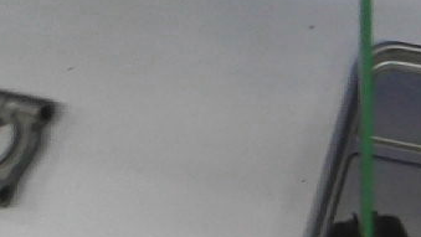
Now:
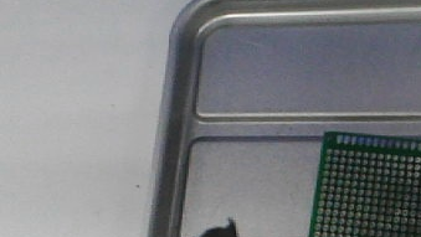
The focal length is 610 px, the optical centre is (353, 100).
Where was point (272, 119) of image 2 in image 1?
[419, 149]
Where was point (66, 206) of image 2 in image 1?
[247, 182]
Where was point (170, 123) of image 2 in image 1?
[340, 135]
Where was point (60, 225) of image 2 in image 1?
[240, 195]
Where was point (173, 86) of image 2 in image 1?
[346, 107]
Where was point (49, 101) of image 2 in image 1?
[245, 99]
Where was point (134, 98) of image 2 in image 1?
[311, 111]
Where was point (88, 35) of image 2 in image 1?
[283, 55]
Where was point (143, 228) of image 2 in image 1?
[304, 212]
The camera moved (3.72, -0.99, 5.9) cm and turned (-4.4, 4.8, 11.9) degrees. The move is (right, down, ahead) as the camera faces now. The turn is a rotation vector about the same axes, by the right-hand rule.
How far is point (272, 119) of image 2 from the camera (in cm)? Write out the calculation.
In image 1: (419, 149)
Lens distortion: small
Corrected for the turn = (419, 149) rotated by (4.4, -4.8, -11.9) degrees = (372, 93)
Parallax in x = 372 − 272 = 100 px
Pixels from centre = 372 − 353 = 19 px
Depth = (focal length × move right − pixels from centre × move ahead) ÷ parallax = (610 × 3.72 − 19 × 5.9) ÷ 100 = (2269.2 − 112.1) ÷ 100 = 2157.1 ÷ 100 = 21.6 cm
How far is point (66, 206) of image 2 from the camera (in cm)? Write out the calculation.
In image 1: (247, 182)
Lens distortion: small
Corrected for the turn = (247, 182) rotated by (4.4, -4.8, -11.9) degrees = (210, 162)
Parallax in x = 210 − 66 = 144 px
Pixels from centre = 210 − 353 = -143 px
Depth = (focal length × move right − pixels from centre × move ahead) ÷ parallax = (610 × 3.72 − (-143) × 5.9) ÷ 144 = (2269.2 − (-843.7)) ÷ 144 = 3112.9 ÷ 144 = 21.6 cm
